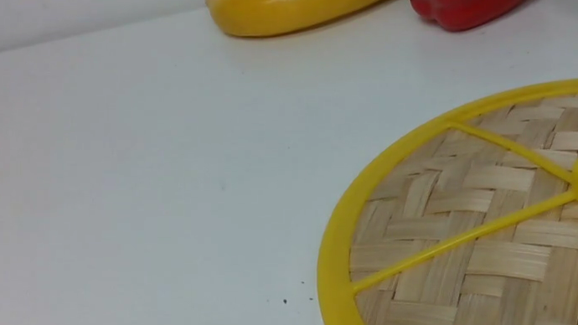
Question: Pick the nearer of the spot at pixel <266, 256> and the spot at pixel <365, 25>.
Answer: spot at pixel <266, 256>

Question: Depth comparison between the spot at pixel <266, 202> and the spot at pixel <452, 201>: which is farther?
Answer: spot at pixel <266, 202>

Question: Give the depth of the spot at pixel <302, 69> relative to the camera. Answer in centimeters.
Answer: 48.5

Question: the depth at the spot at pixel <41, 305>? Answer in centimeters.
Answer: 36.2

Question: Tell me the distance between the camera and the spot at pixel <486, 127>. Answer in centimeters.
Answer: 35.4

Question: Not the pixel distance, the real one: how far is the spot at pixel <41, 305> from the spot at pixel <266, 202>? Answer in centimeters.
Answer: 11.7

